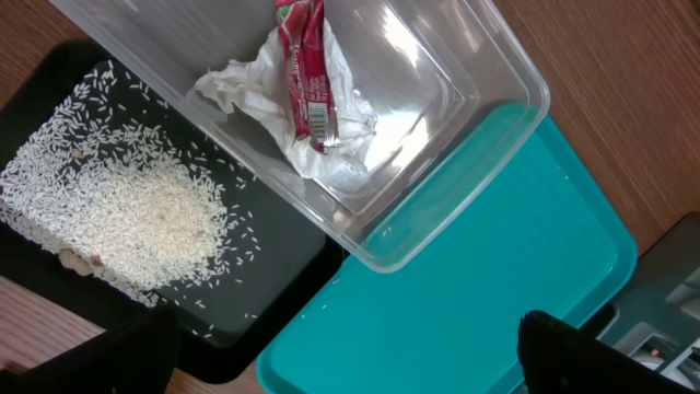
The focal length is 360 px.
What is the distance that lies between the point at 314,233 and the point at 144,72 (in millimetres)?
203

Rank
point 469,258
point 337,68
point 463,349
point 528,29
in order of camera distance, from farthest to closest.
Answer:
point 463,349, point 469,258, point 528,29, point 337,68

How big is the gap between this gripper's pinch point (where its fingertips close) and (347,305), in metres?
0.301

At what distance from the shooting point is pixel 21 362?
0.332 metres

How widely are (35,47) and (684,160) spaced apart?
678 mm

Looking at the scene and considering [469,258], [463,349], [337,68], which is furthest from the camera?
[463,349]

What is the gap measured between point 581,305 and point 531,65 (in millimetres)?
358

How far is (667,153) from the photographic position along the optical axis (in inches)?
16.84

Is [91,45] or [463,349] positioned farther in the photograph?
[463,349]

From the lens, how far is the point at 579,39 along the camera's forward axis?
363mm

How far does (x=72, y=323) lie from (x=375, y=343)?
30.4 cm

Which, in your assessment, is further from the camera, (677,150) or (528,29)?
(677,150)

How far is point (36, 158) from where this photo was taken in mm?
286

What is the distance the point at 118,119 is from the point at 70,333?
21.0 centimetres

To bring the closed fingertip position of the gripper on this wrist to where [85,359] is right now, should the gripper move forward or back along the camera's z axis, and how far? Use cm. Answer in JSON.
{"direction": "back", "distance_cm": 3.2}

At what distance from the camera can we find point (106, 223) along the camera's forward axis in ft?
1.016

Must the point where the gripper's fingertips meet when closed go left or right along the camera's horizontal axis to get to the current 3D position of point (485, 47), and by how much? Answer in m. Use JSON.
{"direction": "right", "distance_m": 0.099}

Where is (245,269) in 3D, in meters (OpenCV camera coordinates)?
(-0.105, 0.070, 0.350)

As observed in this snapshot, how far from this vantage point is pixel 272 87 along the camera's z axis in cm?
26.6

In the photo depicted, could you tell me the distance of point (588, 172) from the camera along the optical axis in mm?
389

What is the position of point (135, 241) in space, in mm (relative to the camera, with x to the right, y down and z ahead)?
(-196, 39, 319)

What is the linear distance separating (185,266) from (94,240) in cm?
7.9

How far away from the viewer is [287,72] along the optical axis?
0.868ft

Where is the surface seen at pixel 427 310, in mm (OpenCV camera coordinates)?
(87, 129, 410)

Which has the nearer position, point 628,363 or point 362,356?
point 628,363

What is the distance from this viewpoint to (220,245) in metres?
0.337

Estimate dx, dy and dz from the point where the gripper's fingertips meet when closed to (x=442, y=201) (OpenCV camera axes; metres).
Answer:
(0.073, -0.031, 0.190)
